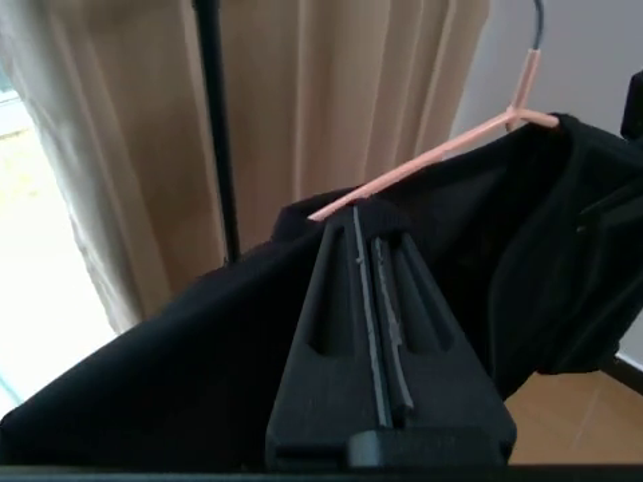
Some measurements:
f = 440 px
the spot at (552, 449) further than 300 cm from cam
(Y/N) N
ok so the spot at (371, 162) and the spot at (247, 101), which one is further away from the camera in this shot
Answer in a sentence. Of the spot at (371, 162) and the spot at (247, 101), the one with the larger depth is the spot at (371, 162).
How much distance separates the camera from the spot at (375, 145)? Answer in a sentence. The spot at (375, 145) is at a depth of 100.6 cm.
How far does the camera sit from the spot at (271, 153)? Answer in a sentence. The estimated depth of the spot at (271, 153) from the camera is 82.6 cm.
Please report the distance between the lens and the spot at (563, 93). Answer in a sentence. Measured from the camera, the spot at (563, 93) is 113.6 cm away.
